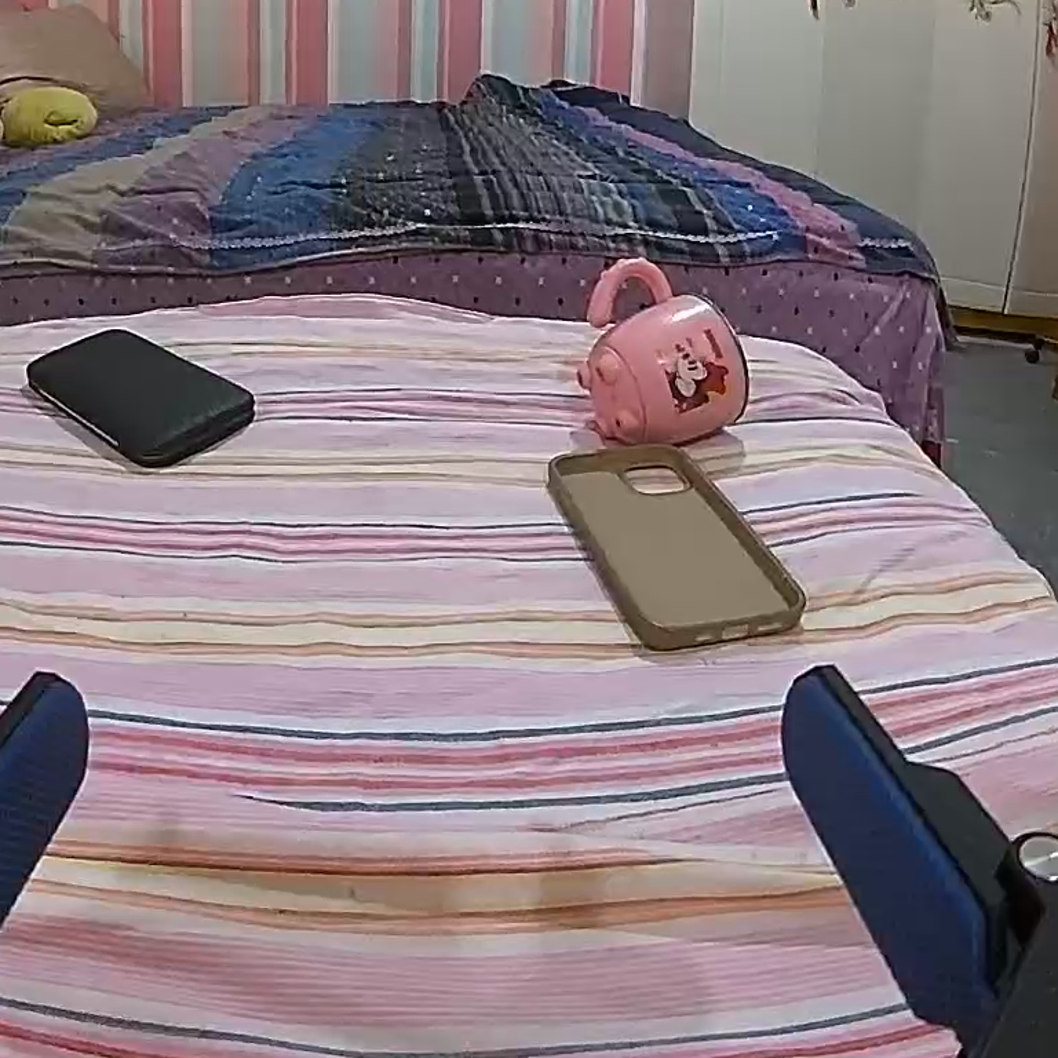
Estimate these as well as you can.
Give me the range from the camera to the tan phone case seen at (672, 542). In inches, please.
The camera is 14.5 inches from the tan phone case seen at (672, 542).

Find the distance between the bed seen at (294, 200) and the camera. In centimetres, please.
I'd say 105.8 centimetres.

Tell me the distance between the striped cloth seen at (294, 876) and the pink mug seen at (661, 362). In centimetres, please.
Roughly 31.4 centimetres.

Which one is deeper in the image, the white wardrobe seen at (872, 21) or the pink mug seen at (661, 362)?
The white wardrobe, it's more distant.

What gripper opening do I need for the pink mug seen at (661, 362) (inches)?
It's about 3.3 inches across.

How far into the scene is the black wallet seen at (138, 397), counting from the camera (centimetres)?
Approximately 47.4 centimetres.

